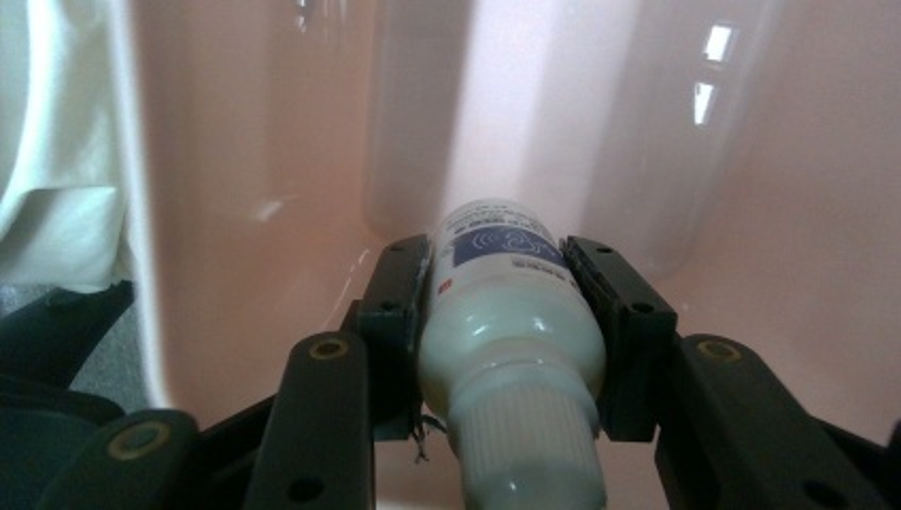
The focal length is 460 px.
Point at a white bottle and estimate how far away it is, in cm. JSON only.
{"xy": [511, 345], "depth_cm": 7.0}
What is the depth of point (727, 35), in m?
0.163
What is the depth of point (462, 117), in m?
0.182
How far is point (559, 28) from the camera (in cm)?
16.7
